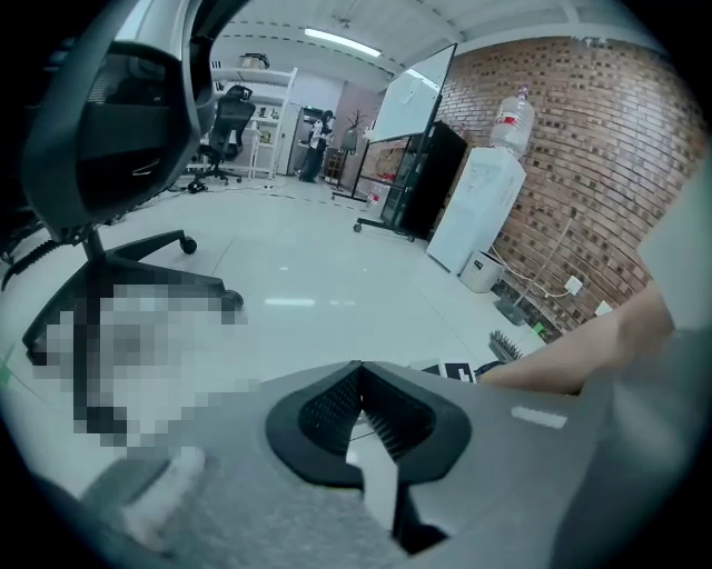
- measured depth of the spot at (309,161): 3.0 meters.
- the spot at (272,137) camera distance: 2.2 meters.
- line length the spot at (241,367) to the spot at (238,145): 2.4 meters.
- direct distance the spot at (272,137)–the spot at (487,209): 3.3 meters.
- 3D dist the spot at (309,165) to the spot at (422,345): 3.8 meters.
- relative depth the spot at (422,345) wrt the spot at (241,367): 0.2 meters.
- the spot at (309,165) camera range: 3.0 meters.
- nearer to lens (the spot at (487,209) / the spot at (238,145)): The spot at (487,209).
